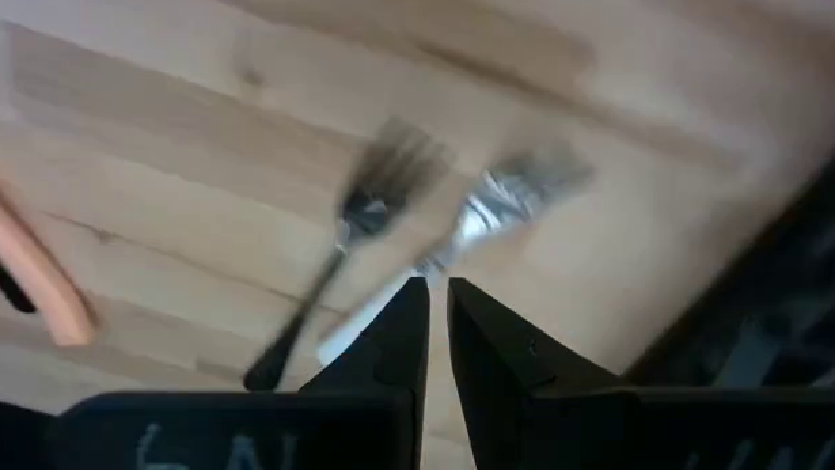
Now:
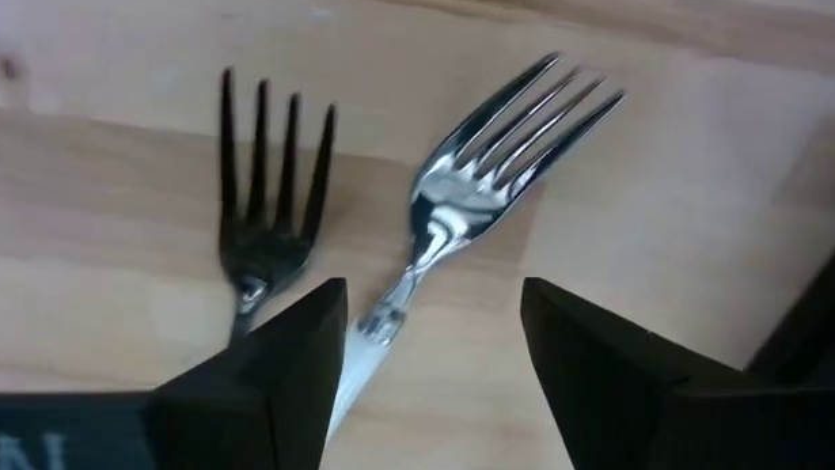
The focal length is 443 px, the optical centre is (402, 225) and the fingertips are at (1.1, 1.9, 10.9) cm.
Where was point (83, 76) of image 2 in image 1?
[297, 92]
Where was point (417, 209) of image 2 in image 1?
[464, 201]
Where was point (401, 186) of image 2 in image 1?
[460, 186]
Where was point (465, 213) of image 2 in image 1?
[491, 209]
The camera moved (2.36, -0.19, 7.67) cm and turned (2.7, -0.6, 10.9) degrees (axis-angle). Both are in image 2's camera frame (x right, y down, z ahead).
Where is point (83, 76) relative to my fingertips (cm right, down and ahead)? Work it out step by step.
In image 1: (297, 92)
Lens distortion: small
Without the rotation = (297, 92) rotated by (-2.7, 0.6, -10.9) degrees = (282, 136)
Shift in x = 282 - 83 = 199 px
Pixels from centre = 282 - 402 = -120 px
Depth = (focal length * move right - pixels from centre * move ahead) / shift = (443 * 2.36 - (-120) * 7.67) / 199 = (1045.48 - (-920.4)) / 199 = 1965.88 / 199 = 9.9 cm
Right of the camera = (x - centre x) * depth / focal length = (83 - 402) * 9.9 / 443 = -7.1 cm
Down from the camera = (y - centre y) * depth / focal length = (76 - 225) * 9.9 / 443 = -3.3 cm
Offset = (right, down, depth) - fingertips = (-7.1, -3.3, 9.9) - (1.1, 1.9, 10.9) = (-8.2, -5.2, -1.0) cm
Would closing now pinch that exact spot? no
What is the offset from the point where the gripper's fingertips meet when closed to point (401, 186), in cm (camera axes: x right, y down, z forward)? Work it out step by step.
In image 1: (460, 186)
Lens distortion: small
Without the rotation = (460, 186) rotated by (-2.7, 0.6, -10.9) degrees = (458, 196)
Shift in x = 458 - 401 = 57 px
Pixels from centre = 458 - 402 = 56 px
Depth = (focal length * move right - pixels from centre * move ahead) / shift = (443 * 2.36 - 56 * 7.67) / 57 = (1045.48 - 429.52) / 57 = 615.96 / 57 = 10.8 cm
Right of the camera = (x - centre x) * depth / focal length = (401 - 402) * 10.8 / 443 = 0.0 cm
Down from the camera = (y - centre y) * depth / focal length = (186 - 225) * 10.8 / 443 = -1.0 cm
Offset = (right, down, depth) - fingertips = (0.0, -1.0, 10.8) - (1.1, 1.9, 10.9) = (-1.1, -2.9, -0.1) cm
Would closing now pinch that exact spot? no
